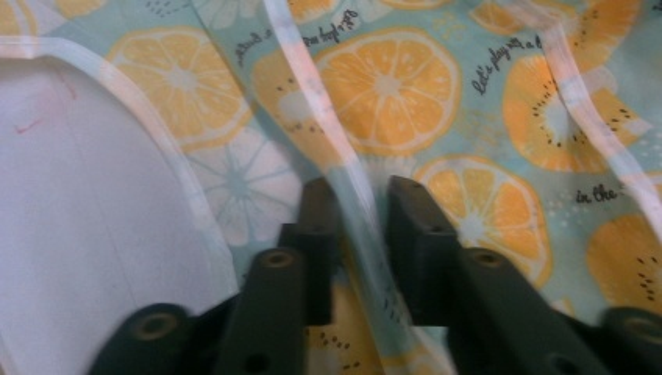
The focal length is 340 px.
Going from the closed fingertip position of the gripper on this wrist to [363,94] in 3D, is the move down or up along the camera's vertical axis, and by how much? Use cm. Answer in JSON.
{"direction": "up", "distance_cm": 3.9}

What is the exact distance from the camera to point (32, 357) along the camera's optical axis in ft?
0.333

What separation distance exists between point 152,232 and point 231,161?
3.5 cm

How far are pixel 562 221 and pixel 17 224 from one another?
17.1 cm

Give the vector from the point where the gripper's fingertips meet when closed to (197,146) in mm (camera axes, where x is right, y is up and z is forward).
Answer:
(-56, 21, 7)

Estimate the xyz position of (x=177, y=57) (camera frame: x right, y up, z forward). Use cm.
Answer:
(-5.9, 5.0, 13.0)

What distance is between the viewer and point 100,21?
135 mm

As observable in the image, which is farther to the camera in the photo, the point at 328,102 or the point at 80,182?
the point at 80,182

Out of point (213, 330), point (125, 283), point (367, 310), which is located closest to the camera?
point (213, 330)

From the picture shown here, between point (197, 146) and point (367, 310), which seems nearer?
point (367, 310)

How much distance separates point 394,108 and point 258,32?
2.05 inches

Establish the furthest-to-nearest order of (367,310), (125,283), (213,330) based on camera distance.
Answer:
1. (125,283)
2. (367,310)
3. (213,330)

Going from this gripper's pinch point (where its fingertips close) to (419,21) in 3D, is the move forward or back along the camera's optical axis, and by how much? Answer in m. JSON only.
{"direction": "forward", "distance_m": 0.020}

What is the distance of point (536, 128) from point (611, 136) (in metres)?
0.019

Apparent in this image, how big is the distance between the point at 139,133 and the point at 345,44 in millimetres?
82

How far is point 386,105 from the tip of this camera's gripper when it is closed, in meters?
0.038

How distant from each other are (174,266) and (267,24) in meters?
0.083

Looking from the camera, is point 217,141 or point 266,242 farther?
point 217,141

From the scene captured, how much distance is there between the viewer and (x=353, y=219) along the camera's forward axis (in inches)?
3.51

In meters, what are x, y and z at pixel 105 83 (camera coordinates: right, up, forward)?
(-0.082, 0.038, 0.122)

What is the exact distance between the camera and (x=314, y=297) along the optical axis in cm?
7.4

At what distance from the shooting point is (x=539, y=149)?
10.2cm

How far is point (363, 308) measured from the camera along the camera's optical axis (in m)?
0.088

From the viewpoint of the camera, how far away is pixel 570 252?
0.093m

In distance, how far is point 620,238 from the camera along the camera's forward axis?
90 mm

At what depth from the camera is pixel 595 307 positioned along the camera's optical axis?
8.7cm

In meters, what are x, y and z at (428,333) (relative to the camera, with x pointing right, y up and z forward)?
(0.024, -0.036, 0.084)
